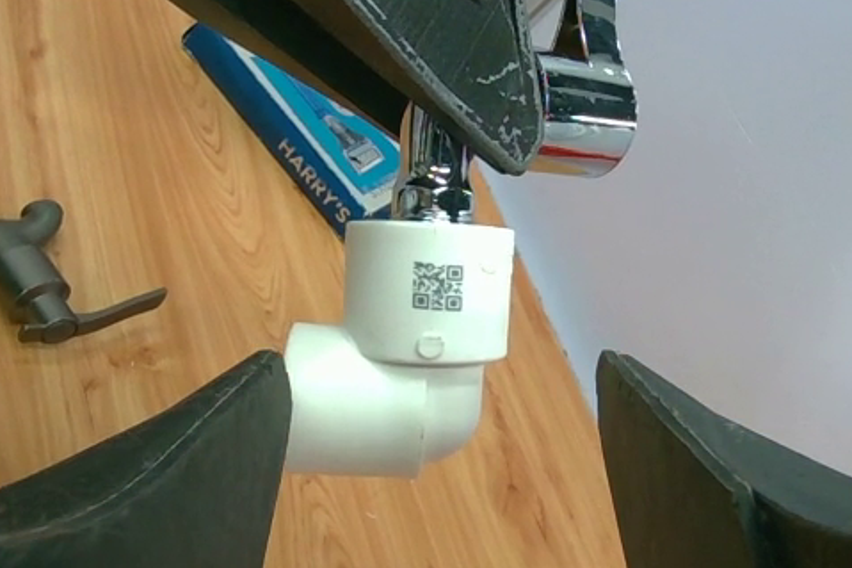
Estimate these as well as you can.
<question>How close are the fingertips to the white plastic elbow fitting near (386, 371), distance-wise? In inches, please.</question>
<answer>0.4</answer>
